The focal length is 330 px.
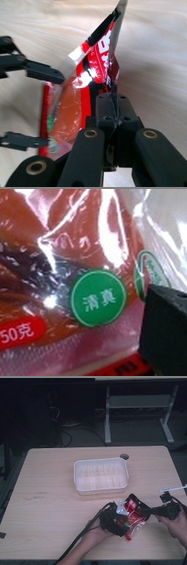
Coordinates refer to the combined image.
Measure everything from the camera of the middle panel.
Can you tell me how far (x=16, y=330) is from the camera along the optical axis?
0.09 metres

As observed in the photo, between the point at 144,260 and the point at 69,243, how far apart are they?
24mm

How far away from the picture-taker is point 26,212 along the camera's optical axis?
0.09m

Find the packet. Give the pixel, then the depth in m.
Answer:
[36,257], 0.088 m

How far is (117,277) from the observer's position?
93mm

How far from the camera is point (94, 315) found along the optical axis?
3.73 inches

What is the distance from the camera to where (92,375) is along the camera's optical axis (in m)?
0.11

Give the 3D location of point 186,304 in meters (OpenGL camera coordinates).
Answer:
(0.021, -0.005, -0.087)

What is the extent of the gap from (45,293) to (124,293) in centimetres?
2.2

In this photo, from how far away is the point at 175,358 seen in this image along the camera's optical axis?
86 mm

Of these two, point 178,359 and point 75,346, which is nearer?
point 178,359

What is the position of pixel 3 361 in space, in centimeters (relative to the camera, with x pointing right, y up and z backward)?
(-2.7, -2.4, -9.7)

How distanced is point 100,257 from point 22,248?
0.070ft

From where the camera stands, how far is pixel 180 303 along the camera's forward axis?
0.09m

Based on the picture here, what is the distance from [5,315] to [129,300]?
0.112ft

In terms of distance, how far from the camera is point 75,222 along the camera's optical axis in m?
0.09

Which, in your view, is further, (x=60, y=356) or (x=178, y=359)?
(x=60, y=356)
